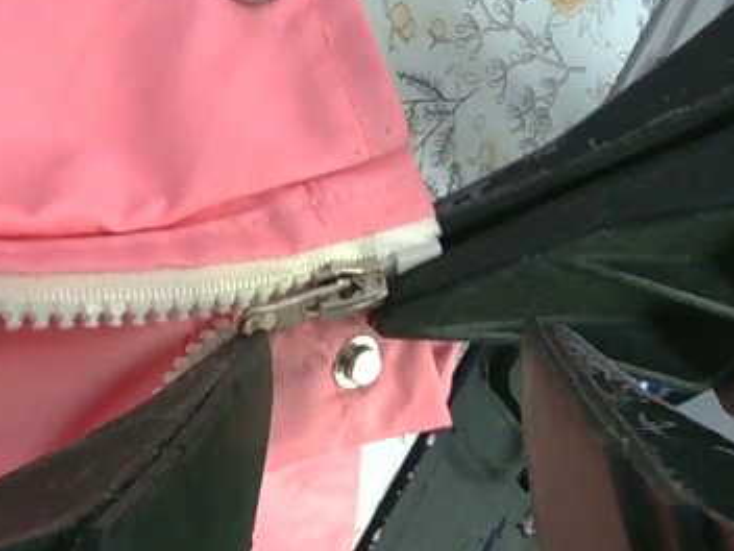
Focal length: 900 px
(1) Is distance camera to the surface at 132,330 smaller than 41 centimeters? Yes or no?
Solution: yes
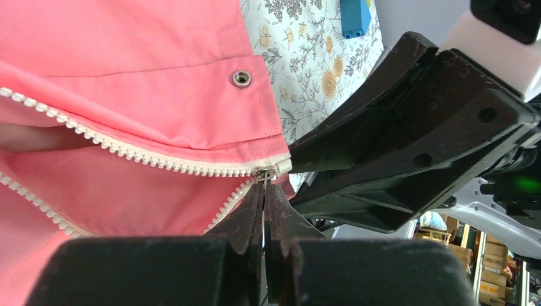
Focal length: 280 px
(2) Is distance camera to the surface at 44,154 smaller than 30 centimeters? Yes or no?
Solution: yes
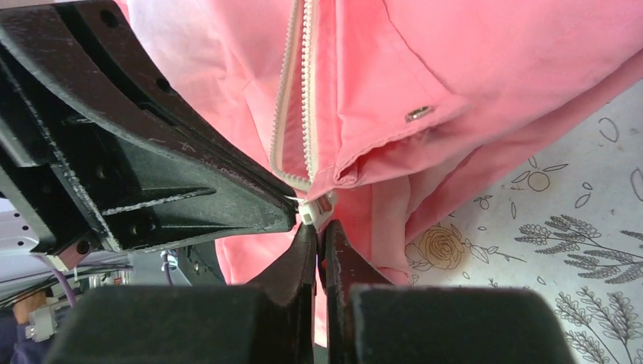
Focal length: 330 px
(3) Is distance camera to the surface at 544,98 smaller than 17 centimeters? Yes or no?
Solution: yes
